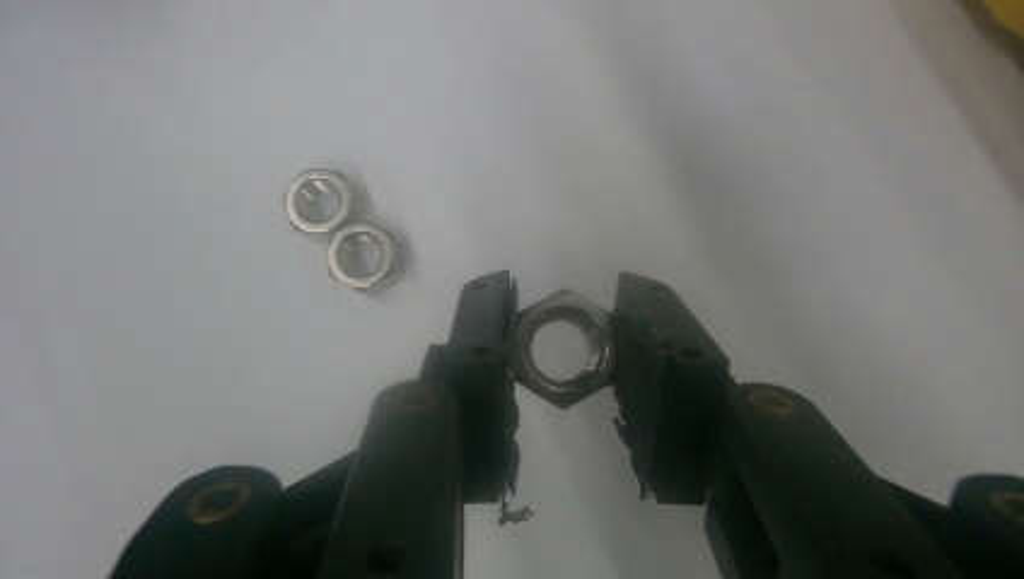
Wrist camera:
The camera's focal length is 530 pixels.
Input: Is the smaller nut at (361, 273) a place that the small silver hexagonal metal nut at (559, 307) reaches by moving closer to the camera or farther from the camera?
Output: farther
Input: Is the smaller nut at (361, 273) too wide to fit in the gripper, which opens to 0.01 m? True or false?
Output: true
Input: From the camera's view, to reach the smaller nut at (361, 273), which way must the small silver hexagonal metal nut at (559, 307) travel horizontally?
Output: left
